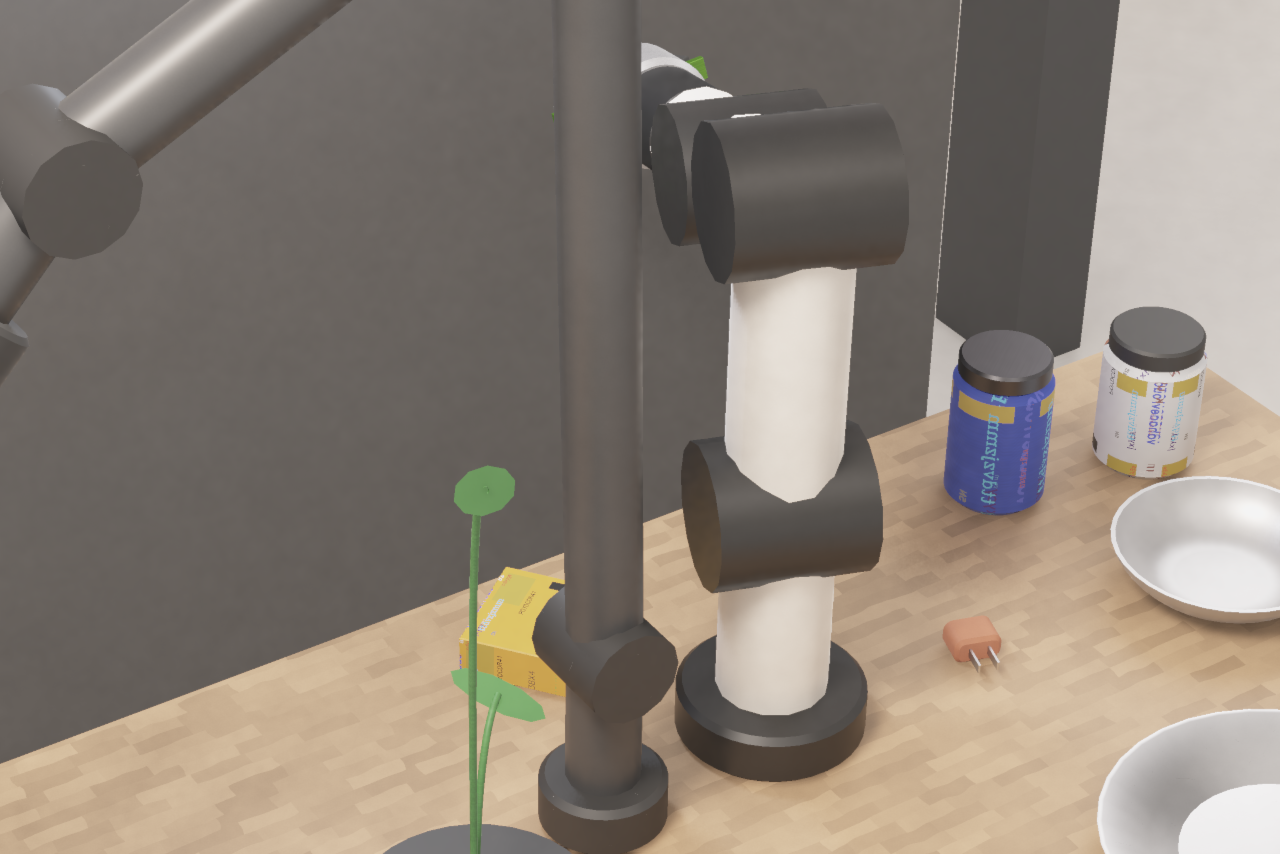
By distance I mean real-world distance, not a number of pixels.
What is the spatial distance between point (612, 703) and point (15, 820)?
0.37 meters

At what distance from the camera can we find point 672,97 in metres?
1.95

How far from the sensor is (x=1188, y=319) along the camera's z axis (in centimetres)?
207.6

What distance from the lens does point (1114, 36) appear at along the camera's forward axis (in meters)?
3.42

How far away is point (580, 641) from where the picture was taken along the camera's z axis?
1.70 metres

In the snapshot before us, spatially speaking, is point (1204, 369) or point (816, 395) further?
point (1204, 369)

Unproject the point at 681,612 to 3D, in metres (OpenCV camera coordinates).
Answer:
(0.027, 0.121, 1.965)

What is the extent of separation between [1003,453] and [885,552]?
0.10m

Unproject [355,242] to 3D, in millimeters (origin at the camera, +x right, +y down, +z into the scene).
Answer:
(-202, -131, 2137)

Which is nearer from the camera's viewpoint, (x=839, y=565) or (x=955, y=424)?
(x=839, y=565)

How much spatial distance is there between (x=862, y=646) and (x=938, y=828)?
17.8 centimetres

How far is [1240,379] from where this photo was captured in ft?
11.85

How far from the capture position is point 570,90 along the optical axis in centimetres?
150.0

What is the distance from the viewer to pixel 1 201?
1.36 metres

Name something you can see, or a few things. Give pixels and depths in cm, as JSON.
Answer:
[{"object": "bowl", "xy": [1204, 546], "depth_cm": 202.7}]

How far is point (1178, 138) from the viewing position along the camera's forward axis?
4.11m

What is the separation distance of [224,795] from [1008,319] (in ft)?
6.35
